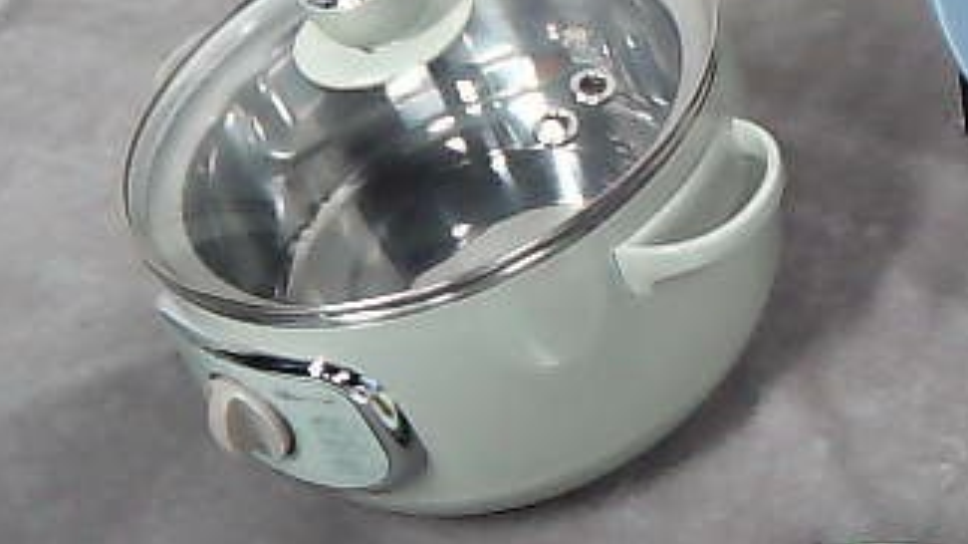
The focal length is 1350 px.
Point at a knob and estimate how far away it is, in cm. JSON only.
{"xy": [243, 425], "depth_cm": 48.8}
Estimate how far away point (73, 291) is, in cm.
71.4
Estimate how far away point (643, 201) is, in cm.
45.9
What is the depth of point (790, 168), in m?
0.636
